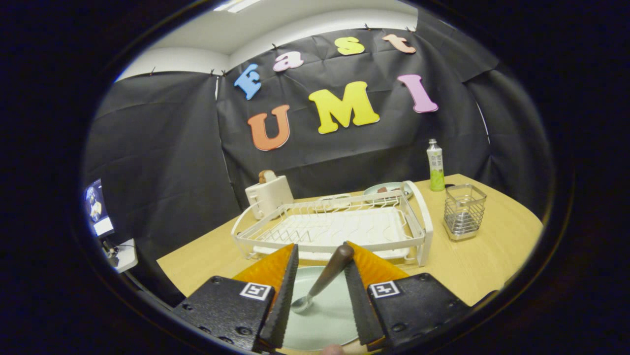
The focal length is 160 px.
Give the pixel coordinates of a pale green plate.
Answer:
[325, 315]

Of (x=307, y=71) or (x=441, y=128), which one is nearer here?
(x=441, y=128)

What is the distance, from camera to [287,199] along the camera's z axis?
0.724 meters

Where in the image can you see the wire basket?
(464, 209)

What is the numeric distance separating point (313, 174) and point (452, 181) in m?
0.748

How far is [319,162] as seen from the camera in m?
0.900

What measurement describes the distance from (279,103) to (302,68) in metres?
0.331

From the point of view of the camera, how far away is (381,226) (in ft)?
1.240

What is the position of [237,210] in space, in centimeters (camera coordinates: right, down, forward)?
(-61.0, 25.2, 105.8)

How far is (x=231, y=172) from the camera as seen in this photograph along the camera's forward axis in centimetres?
103.4

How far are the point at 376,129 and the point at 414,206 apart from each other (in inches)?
20.88

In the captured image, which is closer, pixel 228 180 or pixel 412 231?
pixel 412 231

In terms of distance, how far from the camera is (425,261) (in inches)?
7.64

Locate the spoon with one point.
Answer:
(322,281)

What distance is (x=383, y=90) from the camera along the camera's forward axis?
70.8 cm

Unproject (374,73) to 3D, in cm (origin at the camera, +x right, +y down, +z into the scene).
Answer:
(33.1, -73.8, 68.7)

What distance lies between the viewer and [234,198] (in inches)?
41.33

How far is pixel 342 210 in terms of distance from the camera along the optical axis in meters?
0.572

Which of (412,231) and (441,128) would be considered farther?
(441,128)

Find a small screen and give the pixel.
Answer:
[96,207]

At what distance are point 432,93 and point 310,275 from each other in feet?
3.630

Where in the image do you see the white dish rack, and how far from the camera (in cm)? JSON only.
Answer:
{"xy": [334, 227], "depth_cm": 43.4}

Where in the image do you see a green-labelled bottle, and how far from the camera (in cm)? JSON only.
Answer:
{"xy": [435, 165], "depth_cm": 47.3}
